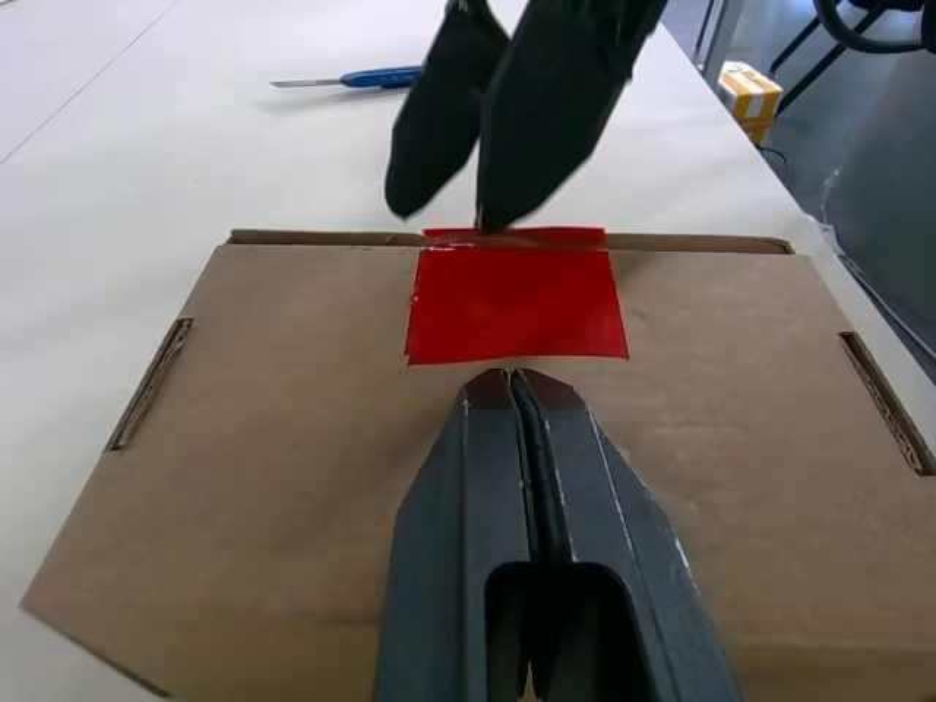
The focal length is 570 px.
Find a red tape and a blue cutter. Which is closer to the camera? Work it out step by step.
Red tape: at (516, 304), depth ≈ 12.1 cm
Blue cutter: at (351, 79), depth ≈ 38.6 cm
Depths: 12.1 < 38.6
Closer: red tape
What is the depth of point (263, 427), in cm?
10.7
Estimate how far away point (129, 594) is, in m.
0.08
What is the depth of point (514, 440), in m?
0.07
